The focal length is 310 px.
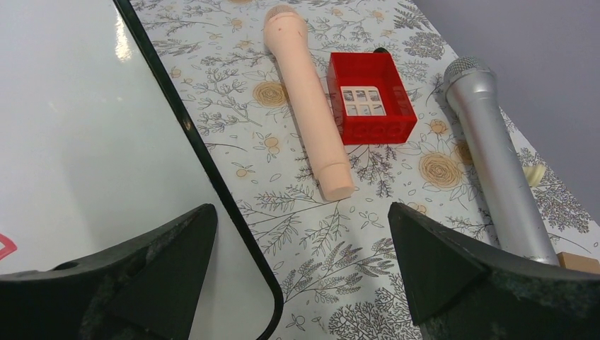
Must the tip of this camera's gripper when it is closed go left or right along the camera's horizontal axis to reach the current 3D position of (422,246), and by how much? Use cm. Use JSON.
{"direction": "right", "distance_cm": 4.4}

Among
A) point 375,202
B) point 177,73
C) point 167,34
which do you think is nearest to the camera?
point 375,202

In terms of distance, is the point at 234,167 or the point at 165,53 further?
the point at 165,53

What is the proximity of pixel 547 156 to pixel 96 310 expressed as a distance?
0.40m

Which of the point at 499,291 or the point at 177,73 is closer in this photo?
the point at 499,291

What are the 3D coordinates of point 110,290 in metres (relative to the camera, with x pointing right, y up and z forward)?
(-0.044, -0.027, 0.070)

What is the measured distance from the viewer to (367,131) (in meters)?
0.28

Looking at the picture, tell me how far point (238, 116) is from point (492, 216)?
24.0 cm

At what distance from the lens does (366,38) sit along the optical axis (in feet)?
1.27

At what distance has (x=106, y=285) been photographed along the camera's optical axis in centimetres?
6.9

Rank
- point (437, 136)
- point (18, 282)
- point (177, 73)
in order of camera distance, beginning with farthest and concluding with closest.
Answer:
point (177, 73) > point (437, 136) > point (18, 282)

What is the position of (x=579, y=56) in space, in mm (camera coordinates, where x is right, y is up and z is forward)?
(258, 109, 283)

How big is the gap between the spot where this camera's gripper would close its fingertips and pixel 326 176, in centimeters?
9.6

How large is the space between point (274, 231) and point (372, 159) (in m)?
0.11

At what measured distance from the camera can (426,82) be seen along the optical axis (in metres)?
0.35

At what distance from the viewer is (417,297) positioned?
11.4cm

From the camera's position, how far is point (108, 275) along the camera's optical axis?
0.228 ft

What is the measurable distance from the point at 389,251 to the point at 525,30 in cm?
28.7

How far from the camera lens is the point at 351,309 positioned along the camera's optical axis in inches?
8.18

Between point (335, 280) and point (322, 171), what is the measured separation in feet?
0.27

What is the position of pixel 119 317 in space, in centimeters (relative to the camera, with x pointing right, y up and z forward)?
(-4.4, -3.5, 7.3)

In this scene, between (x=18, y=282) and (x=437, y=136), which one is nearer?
(x=18, y=282)

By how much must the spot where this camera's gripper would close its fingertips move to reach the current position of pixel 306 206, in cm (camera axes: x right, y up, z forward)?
(0.4, -0.8, 9.9)

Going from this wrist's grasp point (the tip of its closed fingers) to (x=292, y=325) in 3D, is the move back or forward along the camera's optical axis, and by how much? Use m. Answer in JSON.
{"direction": "forward", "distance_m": 0.050}

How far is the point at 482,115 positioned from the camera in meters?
0.28

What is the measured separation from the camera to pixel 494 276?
0.07 metres

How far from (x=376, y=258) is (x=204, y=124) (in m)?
0.20
